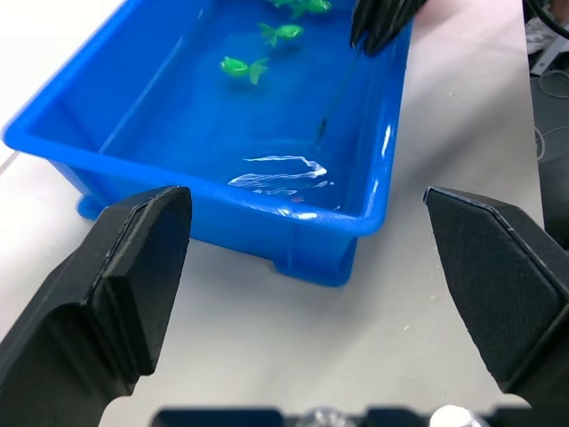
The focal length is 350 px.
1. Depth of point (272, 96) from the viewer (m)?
About 0.272 m.
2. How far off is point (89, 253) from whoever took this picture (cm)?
About 6.1 cm.
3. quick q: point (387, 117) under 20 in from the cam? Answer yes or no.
Yes.
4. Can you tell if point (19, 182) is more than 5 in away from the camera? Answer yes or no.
Yes.
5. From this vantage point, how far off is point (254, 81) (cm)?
About 27.9 cm.
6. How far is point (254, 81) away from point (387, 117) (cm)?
About 13.1 cm.
